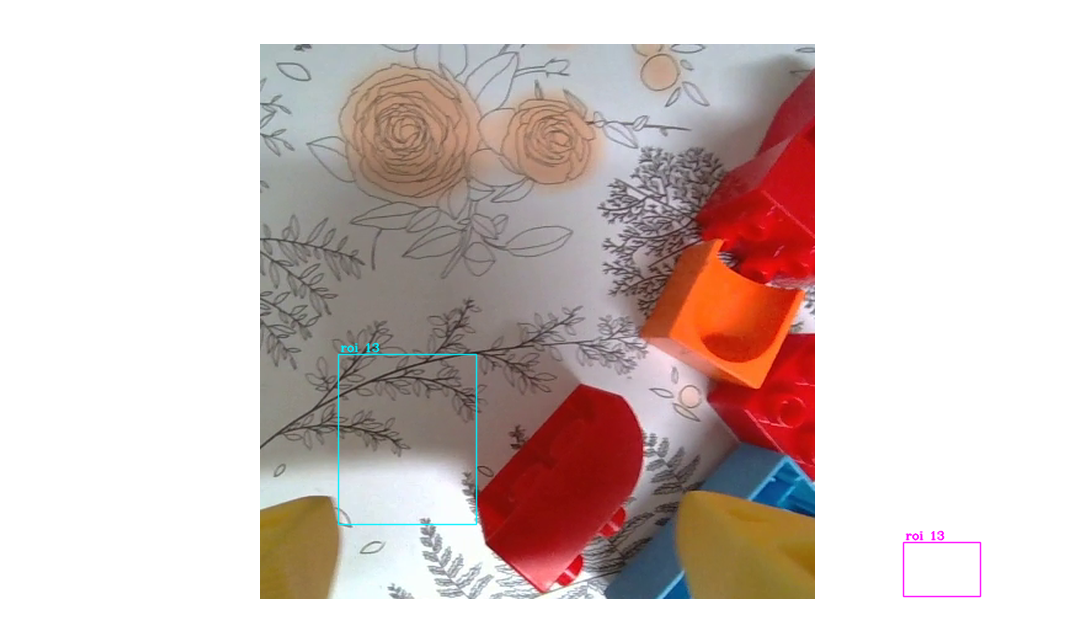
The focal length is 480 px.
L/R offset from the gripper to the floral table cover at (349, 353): left 4 cm
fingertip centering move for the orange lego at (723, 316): right 6 cm, up 2 cm
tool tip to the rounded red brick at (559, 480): 2 cm
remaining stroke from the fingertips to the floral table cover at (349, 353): 5 cm
